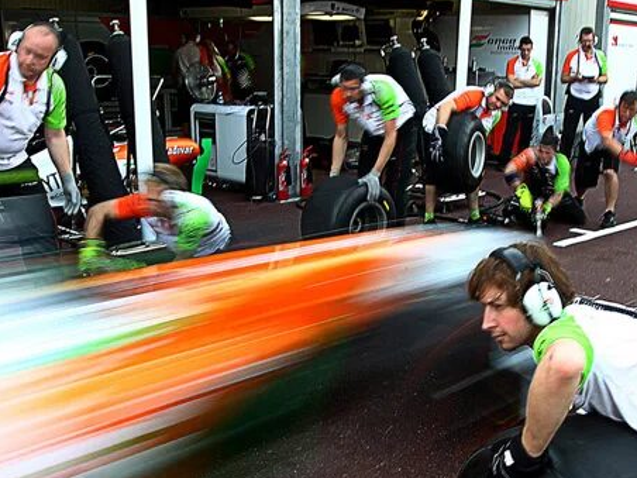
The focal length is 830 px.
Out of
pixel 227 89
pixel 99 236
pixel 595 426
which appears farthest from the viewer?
pixel 227 89

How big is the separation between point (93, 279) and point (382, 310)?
1.16 m

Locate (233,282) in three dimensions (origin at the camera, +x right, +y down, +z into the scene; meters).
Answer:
(-0.32, 0.17, 3.30)

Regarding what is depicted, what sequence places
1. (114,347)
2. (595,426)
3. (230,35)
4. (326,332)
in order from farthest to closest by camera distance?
(230,35) → (326,332) → (114,347) → (595,426)

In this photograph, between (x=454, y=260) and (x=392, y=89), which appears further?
(x=392, y=89)

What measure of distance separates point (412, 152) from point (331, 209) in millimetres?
2535

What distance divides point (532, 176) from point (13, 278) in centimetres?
611

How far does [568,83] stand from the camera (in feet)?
38.4

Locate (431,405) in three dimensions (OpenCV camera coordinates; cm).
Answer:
(56, 82, 402)

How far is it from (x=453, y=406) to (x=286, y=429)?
3.29 feet

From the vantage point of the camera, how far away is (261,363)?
3036 millimetres

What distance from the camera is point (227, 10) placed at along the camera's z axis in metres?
16.3

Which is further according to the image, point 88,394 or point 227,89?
point 227,89

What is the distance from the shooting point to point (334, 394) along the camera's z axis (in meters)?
3.54

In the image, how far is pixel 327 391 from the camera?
346cm

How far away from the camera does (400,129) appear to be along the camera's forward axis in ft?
25.8

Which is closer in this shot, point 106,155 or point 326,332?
point 326,332

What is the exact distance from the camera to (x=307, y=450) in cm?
375

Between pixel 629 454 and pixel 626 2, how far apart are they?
16.6 m

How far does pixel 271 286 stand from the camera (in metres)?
3.30

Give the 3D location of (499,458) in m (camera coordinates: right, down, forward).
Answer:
(0.50, 0.60, 2.20)

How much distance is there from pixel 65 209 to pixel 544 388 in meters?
4.68

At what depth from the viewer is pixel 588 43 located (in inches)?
457
